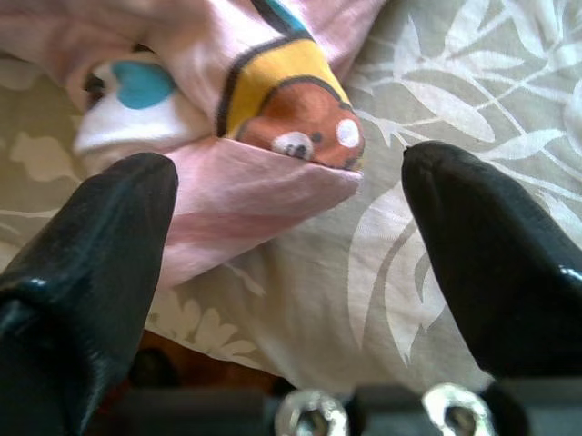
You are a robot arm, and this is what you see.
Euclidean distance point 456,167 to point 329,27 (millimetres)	86
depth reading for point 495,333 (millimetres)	66
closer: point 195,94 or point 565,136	point 195,94
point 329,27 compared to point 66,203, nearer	point 66,203
